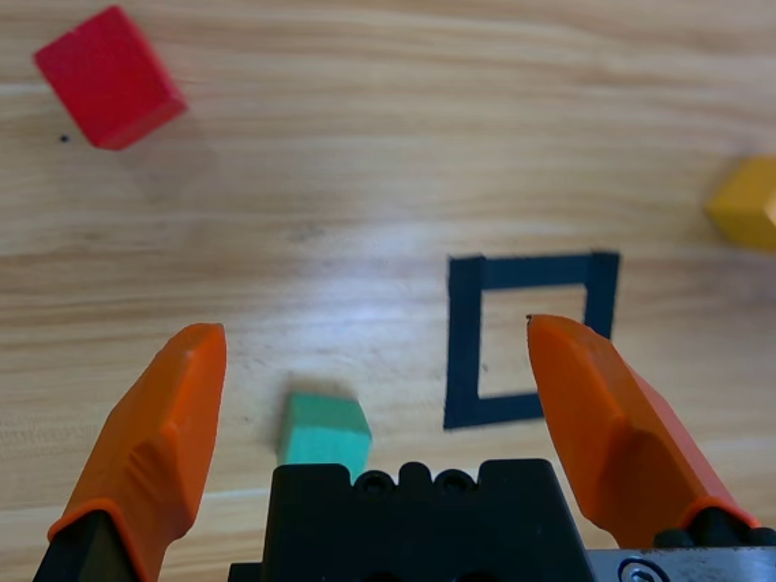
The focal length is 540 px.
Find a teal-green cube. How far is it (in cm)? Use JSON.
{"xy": [323, 431], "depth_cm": 26.1}
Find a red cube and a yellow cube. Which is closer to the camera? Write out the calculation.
Red cube: pixel (108, 77), depth ≈ 21.0 cm
Yellow cube: pixel (749, 202), depth ≈ 27.9 cm
Compare the depths: 21.0 < 27.9
Closer: red cube
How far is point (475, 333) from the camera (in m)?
0.30
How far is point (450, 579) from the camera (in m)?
0.07
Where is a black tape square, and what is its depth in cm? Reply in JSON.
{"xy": [532, 270], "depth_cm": 30.0}
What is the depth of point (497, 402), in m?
0.32
